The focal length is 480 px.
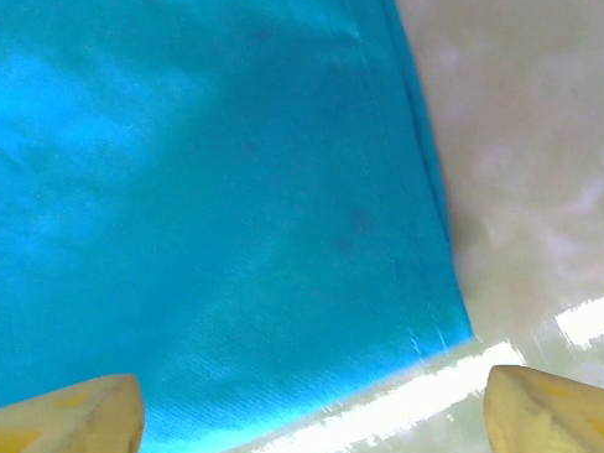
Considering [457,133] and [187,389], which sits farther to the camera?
[187,389]

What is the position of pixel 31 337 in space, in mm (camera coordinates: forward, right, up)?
(196, -109, -45)

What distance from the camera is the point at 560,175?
0.459 ft

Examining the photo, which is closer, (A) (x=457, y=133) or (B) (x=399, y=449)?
(A) (x=457, y=133)

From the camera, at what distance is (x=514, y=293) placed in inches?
5.88

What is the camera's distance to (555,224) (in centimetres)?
14.3

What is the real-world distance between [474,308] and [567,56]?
8.0 centimetres

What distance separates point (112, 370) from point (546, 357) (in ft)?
0.50

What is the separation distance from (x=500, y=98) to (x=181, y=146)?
10.5 cm

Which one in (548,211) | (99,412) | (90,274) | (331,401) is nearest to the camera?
(99,412)

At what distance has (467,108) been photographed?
143 millimetres

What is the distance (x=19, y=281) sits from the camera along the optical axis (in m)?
0.19

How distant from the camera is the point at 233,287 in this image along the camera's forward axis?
169 millimetres

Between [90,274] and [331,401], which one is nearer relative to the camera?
[331,401]

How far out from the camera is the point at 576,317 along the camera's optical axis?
0.15 m

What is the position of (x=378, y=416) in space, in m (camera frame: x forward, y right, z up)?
(0.168, 0.026, -0.065)

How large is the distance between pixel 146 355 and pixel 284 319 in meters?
0.06

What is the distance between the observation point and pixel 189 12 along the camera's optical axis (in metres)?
0.16

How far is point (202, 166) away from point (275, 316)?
0.06 m

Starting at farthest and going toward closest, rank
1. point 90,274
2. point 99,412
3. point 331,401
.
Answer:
point 90,274
point 331,401
point 99,412

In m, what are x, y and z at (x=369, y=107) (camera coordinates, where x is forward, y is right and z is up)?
(0.148, 0.021, 0.037)

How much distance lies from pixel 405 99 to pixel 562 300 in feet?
0.25

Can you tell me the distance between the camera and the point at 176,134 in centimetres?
16.7
